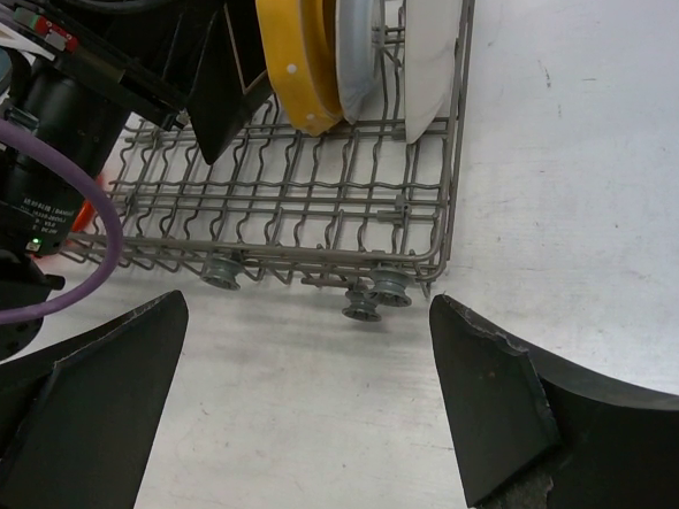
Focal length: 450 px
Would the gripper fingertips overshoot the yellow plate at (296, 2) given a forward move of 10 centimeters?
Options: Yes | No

No

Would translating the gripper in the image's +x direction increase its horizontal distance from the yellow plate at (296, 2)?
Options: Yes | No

Yes

